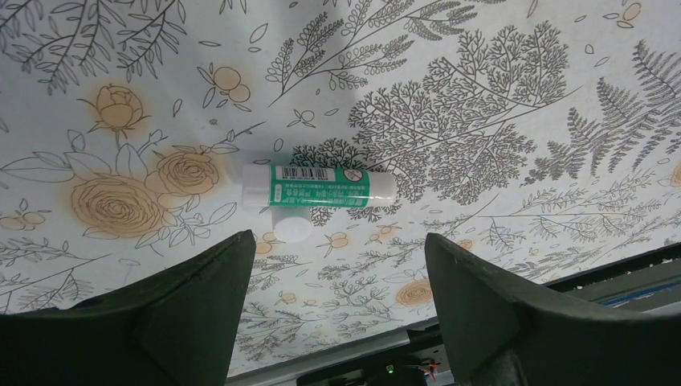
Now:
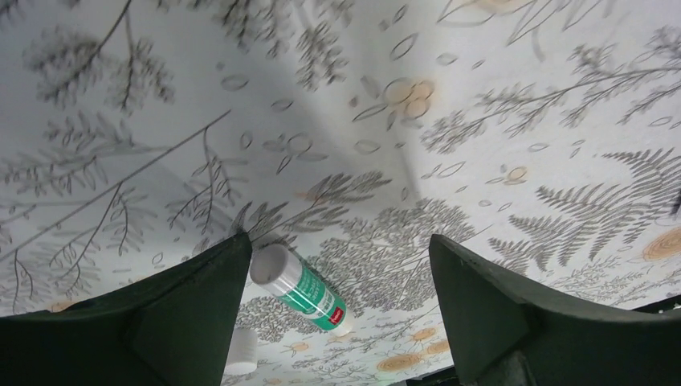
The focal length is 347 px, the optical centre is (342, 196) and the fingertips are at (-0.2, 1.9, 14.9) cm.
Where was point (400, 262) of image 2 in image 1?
[486, 120]
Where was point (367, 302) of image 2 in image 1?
[432, 179]
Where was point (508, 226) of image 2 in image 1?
[593, 93]
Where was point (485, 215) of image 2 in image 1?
[582, 70]
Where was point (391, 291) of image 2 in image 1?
[460, 166]
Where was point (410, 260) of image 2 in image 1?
[496, 119]
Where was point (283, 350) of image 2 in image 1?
[320, 242]
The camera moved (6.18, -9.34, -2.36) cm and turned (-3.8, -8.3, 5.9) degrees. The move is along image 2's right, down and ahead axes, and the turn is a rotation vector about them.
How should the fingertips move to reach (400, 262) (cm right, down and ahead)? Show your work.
Match in image 1: (486, 120)
Lens distortion: small
Without the rotation = (486, 120) rotated by (3.8, 8.3, -5.9) degrees = (542, 70)
Parallax in y = 70 − 262 = -192 px
Pixels from centre = 70 − 196 = -126 px
Depth = (focal length × move down − pixels from centre × move ahead) / parallax = (347 × (-9.34) − (-126) × (-2.36)) / (-192) = (-3240.98 − 297.36) / (-192) = -3538.34 / (-192) = 18.4 cm
Right of the camera = (x − centre x) × depth / focal length = (400 − 342) × 18.4 / 347 = 3.1 cm
Down from the camera = (y − centre y) × depth / focal length = (262 − 196) × 18.4 / 347 = 3.5 cm
Offset = (right, down, depth) − fingertips = (3.1, 3.5, 18.4) − (-0.2, 1.9, 14.9) = (3.3, 1.6, 3.5) cm
Between the fingers? no
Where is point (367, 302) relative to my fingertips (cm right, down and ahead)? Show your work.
Match in image 1: (432, 179)
Lens distortion: small
Without the rotation = (432, 179) rotated by (3.8, 8.3, -5.9) degrees = (485, 142)
Parallax in y = 142 − 302 = -160 px
Pixels from centre = 142 − 196 = -54 px
Depth = (focal length × move down − pixels from centre × move ahead) / parallax = (347 × (-9.34) − (-54) × (-2.36)) / (-160) = (-3240.98 − 127.44) / (-160) = -3368.42 / (-160) = 21.1 cm
Right of the camera = (x − centre x) × depth / focal length = (367 − 342) × 21.1 / 347 = 1.5 cm
Down from the camera = (y − centre y) × depth / focal length = (302 − 196) × 21.1 / 347 = 6.4 cm
Offset = (right, down, depth) − fingertips = (1.5, 6.4, 21.1) − (-0.2, 1.9, 14.9) = (1.7, 4.5, 6.2) cm
Between the fingers? no
